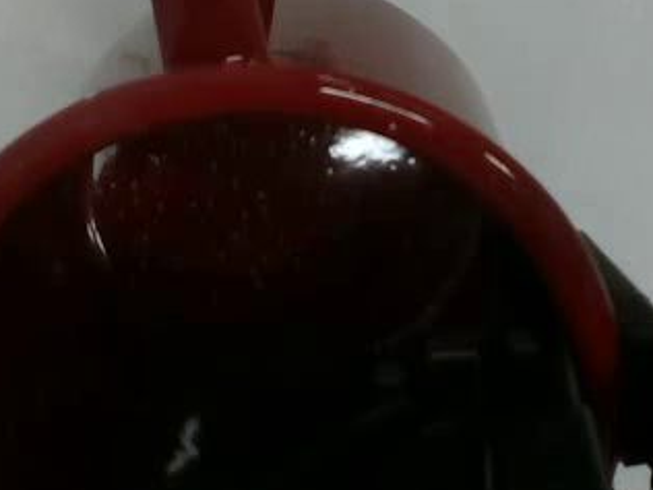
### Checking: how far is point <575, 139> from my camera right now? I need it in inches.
approx. 12.5 in

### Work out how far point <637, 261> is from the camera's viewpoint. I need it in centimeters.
approx. 31.7 cm

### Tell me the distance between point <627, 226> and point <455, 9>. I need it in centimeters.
approx. 7.1 cm

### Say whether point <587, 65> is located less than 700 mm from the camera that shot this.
yes

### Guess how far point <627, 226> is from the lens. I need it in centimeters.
approx. 31.8 cm

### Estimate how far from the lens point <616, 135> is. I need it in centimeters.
approx. 31.7 cm

